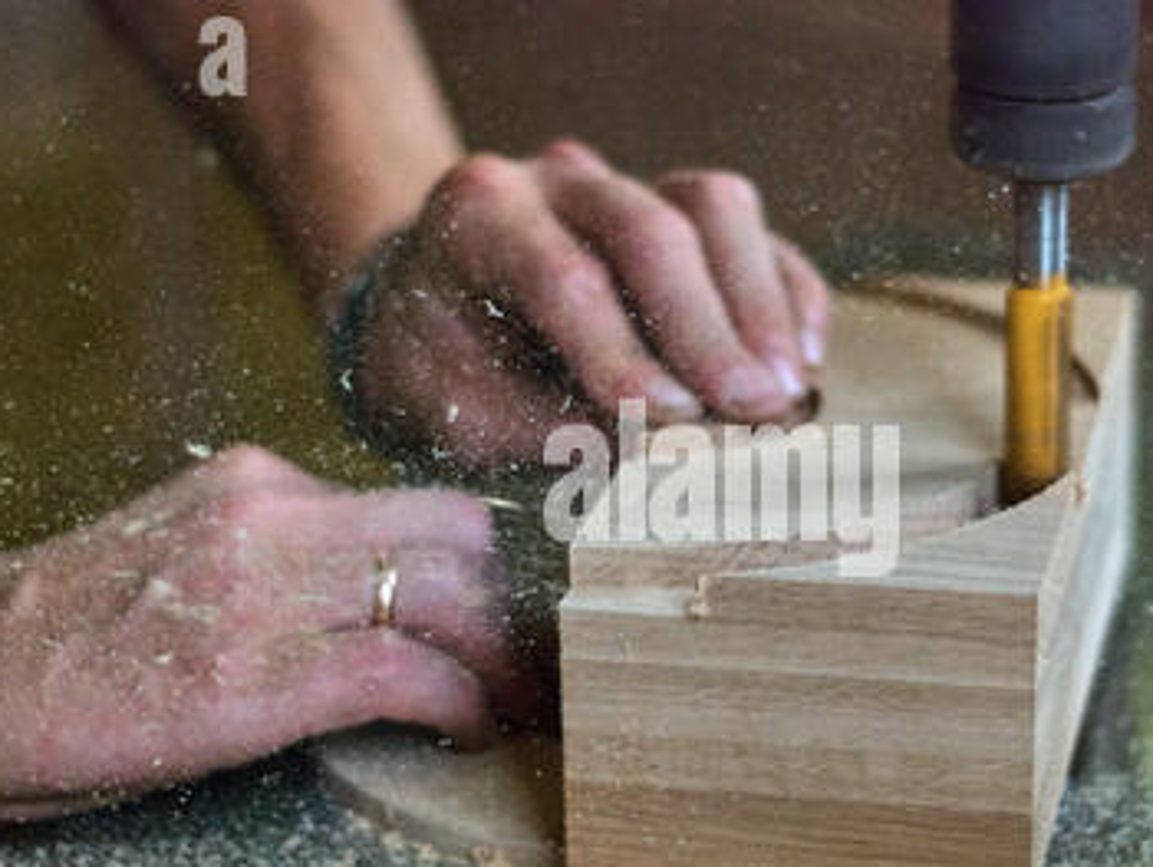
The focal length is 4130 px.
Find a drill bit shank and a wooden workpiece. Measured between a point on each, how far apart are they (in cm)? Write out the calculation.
Drill bit shank: at (1039, 344), depth ~ 94.7 cm
Wooden workpiece: at (821, 657), depth ~ 89.3 cm
Difference in the image plane ~ 8.7 cm
Depth difference = 94.7 - 89.3 = 5.4 cm
Straight-line distance = sqrt(difference in the image plane**2 + depth difference**2) = sqrt(8.7**2 + 5.4**2) = 10.2 cm
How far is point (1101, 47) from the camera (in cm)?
88.2
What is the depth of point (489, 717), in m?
0.97
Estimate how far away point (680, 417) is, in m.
0.98
